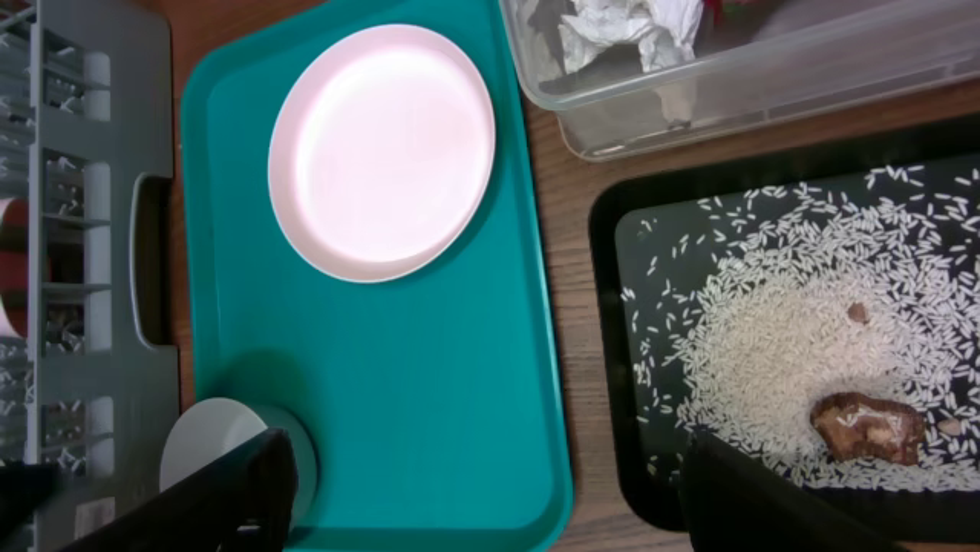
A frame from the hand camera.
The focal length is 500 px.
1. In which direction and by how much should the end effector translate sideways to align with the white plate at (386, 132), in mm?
76 to the left
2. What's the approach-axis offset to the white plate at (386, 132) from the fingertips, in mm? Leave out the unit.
307
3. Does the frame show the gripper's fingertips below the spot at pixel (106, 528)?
no
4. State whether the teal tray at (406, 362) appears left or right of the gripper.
left
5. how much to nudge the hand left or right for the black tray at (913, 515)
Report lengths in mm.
214 to the right
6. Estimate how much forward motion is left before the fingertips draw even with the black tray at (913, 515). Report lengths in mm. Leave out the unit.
105
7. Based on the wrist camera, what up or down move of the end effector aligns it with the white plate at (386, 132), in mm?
13 up
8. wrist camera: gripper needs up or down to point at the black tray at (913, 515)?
down
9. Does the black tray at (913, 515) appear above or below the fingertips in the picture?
below
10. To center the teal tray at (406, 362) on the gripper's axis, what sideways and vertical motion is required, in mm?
58 to the left, then 134 down
